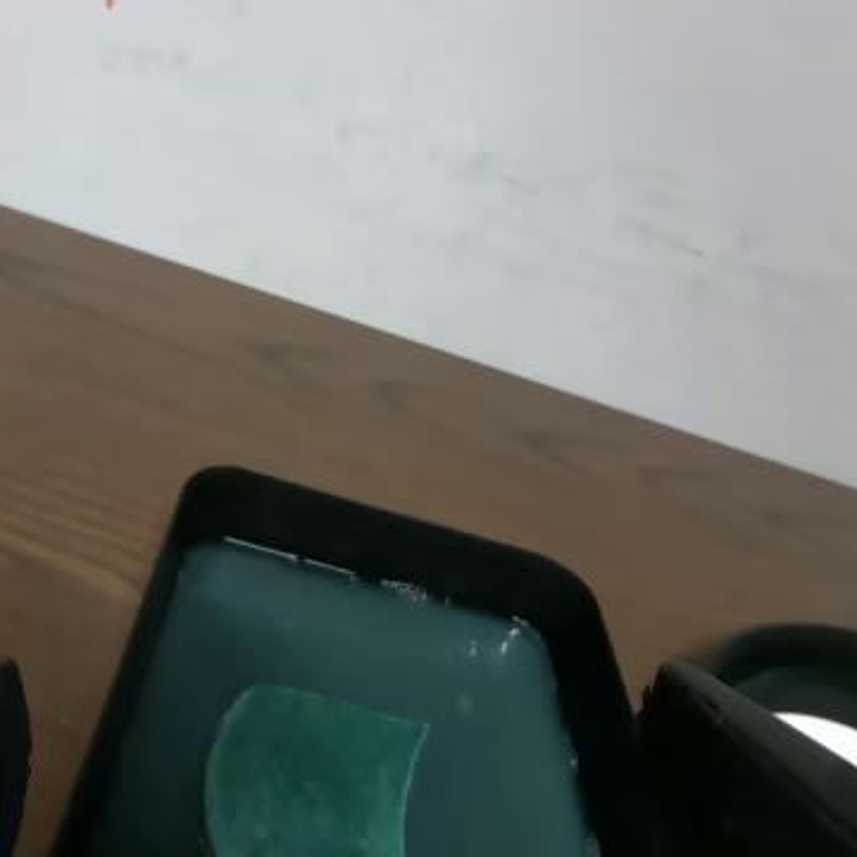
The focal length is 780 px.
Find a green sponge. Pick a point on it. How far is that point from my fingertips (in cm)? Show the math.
Where the fingertips would meet: at (329, 702), depth ≈ 9.5 cm
Green sponge: at (313, 758), depth ≈ 24.3 cm
Forward = object depth - fingertip depth = 24.3 - 9.5 = 14.8 cm
Right of the fingertips ≈ -0.7 cm
Down from the fingertips ≈ 7.0 cm
Total distance = sqrt(forward^2 + right^2 + down^2) = sqrt(14.8^2 + (-0.7)^2 + 7.0^2) = 16.4 cm
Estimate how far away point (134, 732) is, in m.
0.26
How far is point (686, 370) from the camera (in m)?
0.62
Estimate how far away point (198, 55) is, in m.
0.52
